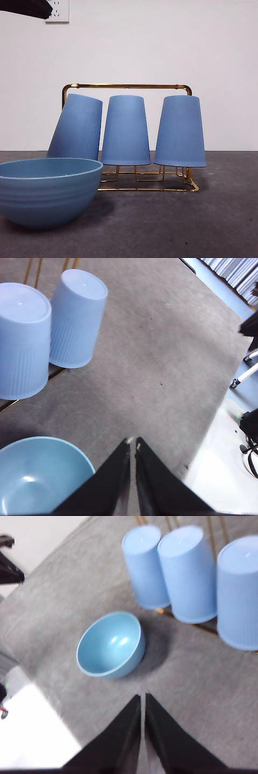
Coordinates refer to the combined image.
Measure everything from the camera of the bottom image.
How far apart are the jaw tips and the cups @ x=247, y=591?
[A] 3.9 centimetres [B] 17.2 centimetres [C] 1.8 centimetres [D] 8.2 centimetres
B
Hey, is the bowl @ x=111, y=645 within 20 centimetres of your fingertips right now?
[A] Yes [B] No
B
